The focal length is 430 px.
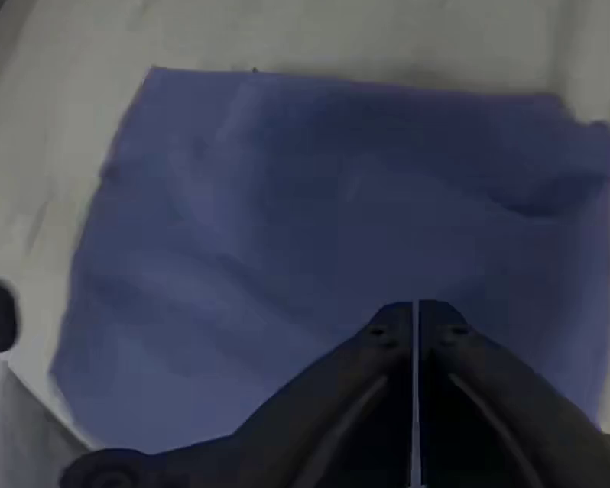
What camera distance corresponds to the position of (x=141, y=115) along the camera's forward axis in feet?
0.887

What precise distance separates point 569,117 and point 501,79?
0.119 ft

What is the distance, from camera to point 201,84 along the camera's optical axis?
25.2 centimetres

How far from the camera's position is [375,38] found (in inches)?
7.97

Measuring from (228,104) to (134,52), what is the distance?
14.0cm

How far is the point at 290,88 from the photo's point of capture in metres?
0.211

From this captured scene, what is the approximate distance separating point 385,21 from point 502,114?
0.294 feet

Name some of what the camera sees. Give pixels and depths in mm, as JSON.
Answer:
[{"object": "blue short-sleeved shirt", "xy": [355, 238], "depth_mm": 179}]

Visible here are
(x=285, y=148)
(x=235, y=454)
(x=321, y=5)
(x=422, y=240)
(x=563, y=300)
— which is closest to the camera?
(x=235, y=454)

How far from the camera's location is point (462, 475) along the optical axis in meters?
0.075

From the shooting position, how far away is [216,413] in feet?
0.615

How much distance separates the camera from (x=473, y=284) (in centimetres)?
15.3

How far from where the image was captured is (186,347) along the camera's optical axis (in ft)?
0.655

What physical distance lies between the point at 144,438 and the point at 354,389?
0.631 feet

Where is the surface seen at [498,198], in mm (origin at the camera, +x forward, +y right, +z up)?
(147, 70, 15)

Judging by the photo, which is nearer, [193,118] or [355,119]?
[355,119]

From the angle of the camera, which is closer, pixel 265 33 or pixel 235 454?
pixel 235 454

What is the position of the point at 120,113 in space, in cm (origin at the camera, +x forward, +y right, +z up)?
(29.0, -13.6, 8.4)
